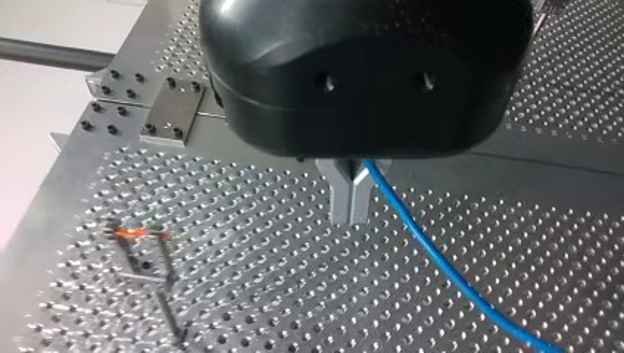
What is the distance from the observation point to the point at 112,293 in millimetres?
395

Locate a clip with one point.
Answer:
(149, 250)

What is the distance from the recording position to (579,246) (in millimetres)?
475

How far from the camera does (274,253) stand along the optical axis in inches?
17.07

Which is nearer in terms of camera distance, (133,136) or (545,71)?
(133,136)

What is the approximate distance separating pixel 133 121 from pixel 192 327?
260 mm

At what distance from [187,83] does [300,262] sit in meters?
0.28

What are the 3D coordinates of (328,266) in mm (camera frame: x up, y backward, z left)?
(-74, -431, -11)

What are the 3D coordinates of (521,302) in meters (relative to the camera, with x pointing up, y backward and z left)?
(-0.107, -0.430, -0.196)

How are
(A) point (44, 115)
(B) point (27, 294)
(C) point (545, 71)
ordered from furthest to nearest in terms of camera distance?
(C) point (545, 71) → (A) point (44, 115) → (B) point (27, 294)

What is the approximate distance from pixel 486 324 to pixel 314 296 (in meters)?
0.16

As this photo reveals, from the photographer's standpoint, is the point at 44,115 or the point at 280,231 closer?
the point at 280,231

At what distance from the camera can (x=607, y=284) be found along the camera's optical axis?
45.1 centimetres

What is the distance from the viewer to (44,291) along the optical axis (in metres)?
0.39

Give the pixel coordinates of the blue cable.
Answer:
(446, 269)

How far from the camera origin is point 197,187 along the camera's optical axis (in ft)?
1.54

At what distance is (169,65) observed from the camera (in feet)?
1.91

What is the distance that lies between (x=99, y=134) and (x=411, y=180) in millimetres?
353

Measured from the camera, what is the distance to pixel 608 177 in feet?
1.77
